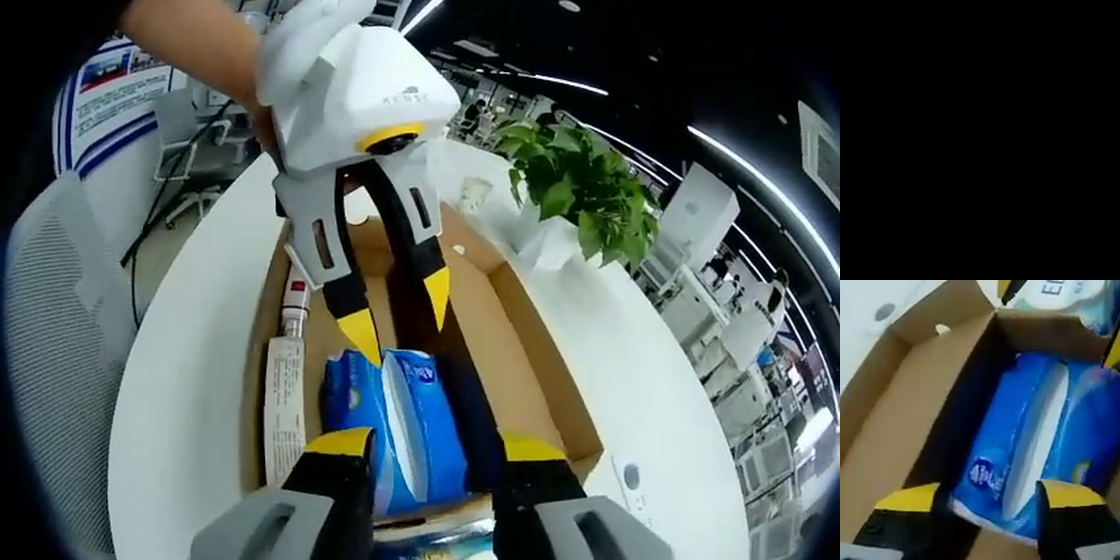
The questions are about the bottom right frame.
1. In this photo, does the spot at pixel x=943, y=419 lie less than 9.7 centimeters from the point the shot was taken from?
nope
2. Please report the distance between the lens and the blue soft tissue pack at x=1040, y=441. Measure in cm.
From the viewpoint of this photo, the blue soft tissue pack at x=1040, y=441 is 16 centimeters away.
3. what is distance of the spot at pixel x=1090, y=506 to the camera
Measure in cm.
From the lens, the spot at pixel x=1090, y=506 is about 9 centimeters away.
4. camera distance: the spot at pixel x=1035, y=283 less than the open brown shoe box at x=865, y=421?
yep
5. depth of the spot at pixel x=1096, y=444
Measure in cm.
From where the picture was taken, the spot at pixel x=1096, y=444 is about 15 centimeters away.
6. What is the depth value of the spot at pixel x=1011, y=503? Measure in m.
In camera coordinates, the spot at pixel x=1011, y=503 has a depth of 0.15 meters.
